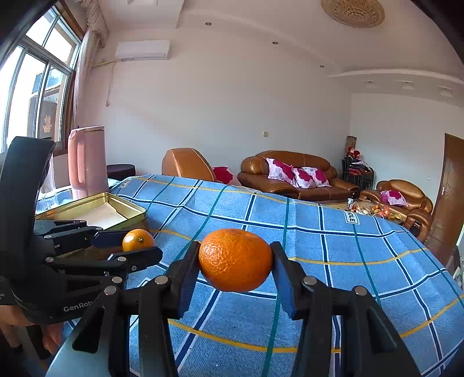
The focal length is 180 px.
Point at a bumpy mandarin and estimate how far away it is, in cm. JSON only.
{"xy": [235, 259], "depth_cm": 9.1}
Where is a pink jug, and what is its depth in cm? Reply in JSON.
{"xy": [87, 159], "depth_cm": 36.8}
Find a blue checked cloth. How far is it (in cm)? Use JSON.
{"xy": [319, 232], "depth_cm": 31.9}
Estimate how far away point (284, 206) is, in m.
0.374
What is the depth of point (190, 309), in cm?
17.3
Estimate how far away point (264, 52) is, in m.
2.260
